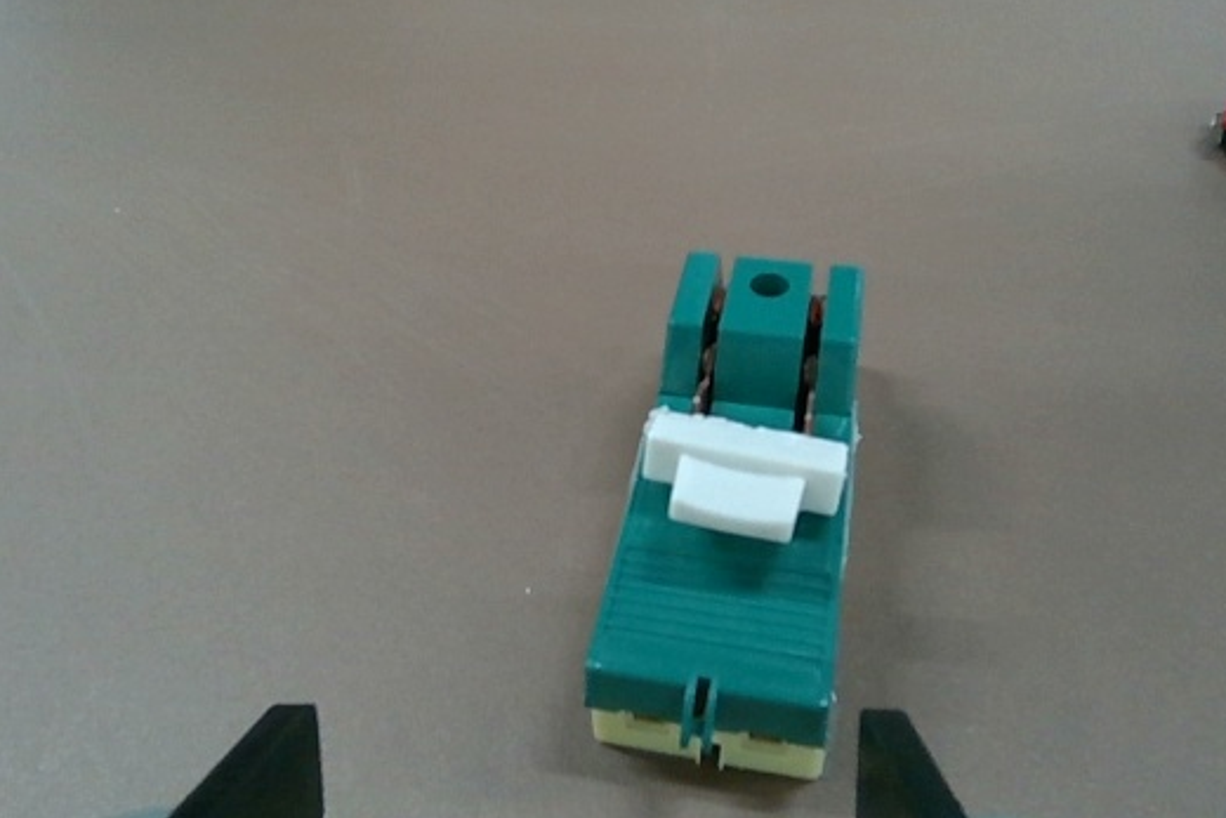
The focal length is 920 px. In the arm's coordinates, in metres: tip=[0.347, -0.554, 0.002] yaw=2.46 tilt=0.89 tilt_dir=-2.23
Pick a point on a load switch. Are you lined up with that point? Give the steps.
Load switch: at (739, 571)
Spot straight below the gripper: (593, 787)
Gap right in the picture ≈ 0.028 m
Gap up in the picture ≈ 0.027 m
Picture right, in the arm's axes = (cos(yaw), sin(yaw)) = (cos(2.46), sin(2.46)) = (-0.777, 0.630)
Picture up, in the arm's axes = (-sin(yaw), cos(yaw)) = (-0.630, -0.777)
Move = gap right × picture right + gap up × picture up = 0.028 × (-0.777, 0.630) + 0.027 × (-0.630, -0.777) = (-0.039, -0.003) m
New position = tip + move = (0.347, -0.554) + (-0.039, -0.003) = (0.308, -0.557) m
Length of the move = √((-0.039)² + (-0.003)²) = 0.039 m
Lined up (within 0.02 m)? 0.039 ≥ 0.02, so no
